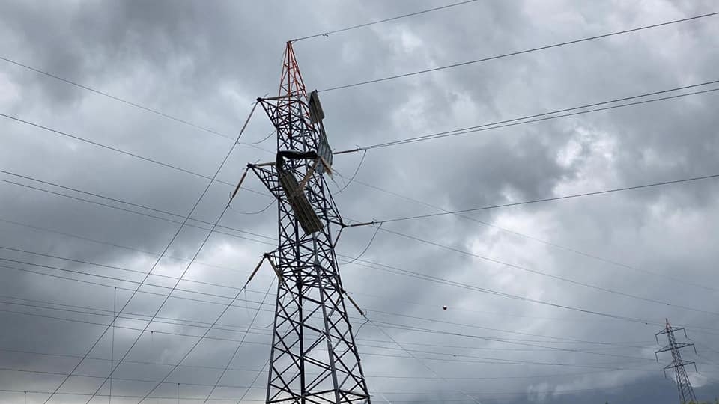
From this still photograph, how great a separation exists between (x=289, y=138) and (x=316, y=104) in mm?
3110

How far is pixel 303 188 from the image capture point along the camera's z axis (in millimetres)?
33844

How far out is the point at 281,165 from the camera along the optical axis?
33125mm

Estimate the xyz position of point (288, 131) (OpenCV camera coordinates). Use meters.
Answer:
(-4.27, -4.27, 36.53)

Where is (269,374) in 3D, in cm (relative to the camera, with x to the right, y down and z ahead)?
(-427, 825, 2894)

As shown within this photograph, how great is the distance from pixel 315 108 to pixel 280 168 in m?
6.43

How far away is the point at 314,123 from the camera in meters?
37.2

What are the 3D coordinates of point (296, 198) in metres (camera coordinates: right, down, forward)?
(-3.41, -0.18, 33.03)

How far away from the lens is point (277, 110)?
120ft

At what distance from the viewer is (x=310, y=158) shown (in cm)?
3431

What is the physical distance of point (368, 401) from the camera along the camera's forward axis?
94.9 ft

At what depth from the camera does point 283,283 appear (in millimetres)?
31500

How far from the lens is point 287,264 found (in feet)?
105

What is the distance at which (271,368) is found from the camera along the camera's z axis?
2920 centimetres
